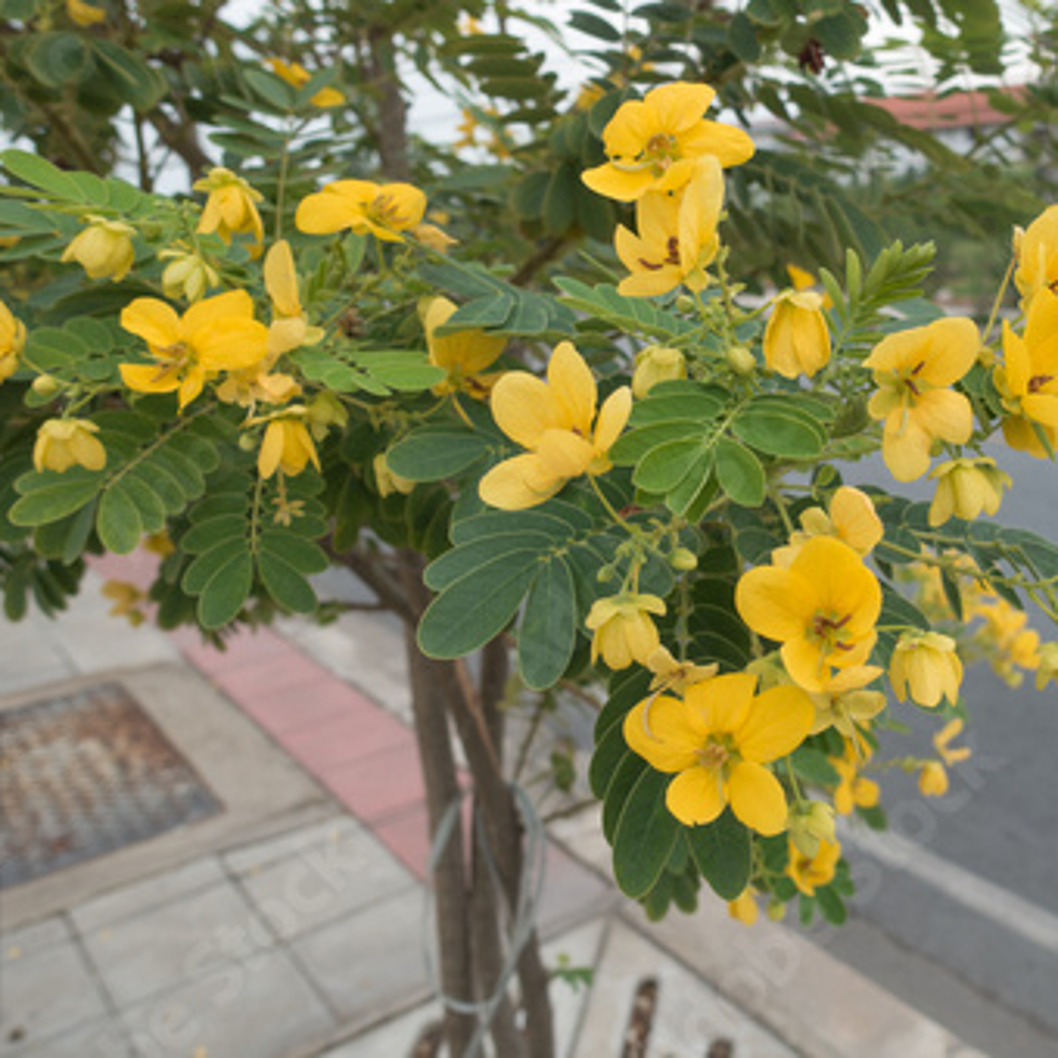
> Can u tell how long the green leaf located at (549, 627) is
Give it in inches.
around 1.4in
> Can I get the width of the green leaf located at (549, 627) in inches?
Somewhere near 0.6in.
> If you measured straight from the yellow flower located at (723, 748) to the green leaf located at (549, 627) with a ruler, what would you get in inches?
~2.2in
> To grasp the yellow flower located at (723, 748), what opening width is needed in inches?
Roughly 1.7in.
